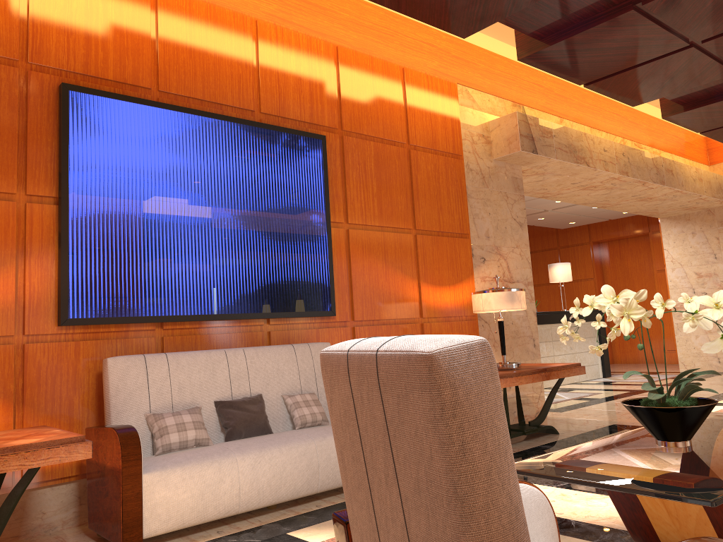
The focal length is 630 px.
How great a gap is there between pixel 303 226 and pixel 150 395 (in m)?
1.74

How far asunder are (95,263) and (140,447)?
121 cm

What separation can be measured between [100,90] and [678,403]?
11.7 ft

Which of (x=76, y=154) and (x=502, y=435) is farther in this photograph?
(x=76, y=154)

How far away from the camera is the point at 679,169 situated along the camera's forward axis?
903 cm

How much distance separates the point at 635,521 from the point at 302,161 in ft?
11.1

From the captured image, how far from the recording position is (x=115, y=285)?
3785mm

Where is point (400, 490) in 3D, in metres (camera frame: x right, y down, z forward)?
(0.07, 0.42, 1.08)

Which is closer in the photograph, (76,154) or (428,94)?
(76,154)

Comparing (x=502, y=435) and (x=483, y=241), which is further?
(x=483, y=241)

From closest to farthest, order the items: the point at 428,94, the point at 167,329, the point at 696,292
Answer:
the point at 167,329 → the point at 428,94 → the point at 696,292

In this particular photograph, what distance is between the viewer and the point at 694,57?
5.70 metres

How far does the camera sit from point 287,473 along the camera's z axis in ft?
11.7

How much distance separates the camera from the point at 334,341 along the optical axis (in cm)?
488

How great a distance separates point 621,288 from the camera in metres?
13.6

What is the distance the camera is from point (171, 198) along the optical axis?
4.11 m

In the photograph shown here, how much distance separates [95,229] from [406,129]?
3041 mm

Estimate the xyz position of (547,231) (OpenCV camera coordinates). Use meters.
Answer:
(4.35, -0.35, 14.64)

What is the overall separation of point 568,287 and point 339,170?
10.4m

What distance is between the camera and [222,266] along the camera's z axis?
428 cm

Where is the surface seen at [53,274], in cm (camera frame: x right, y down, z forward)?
(-178, 17, 361)

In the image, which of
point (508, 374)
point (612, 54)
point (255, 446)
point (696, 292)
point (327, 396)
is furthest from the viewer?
point (696, 292)

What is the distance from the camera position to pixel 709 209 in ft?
35.3
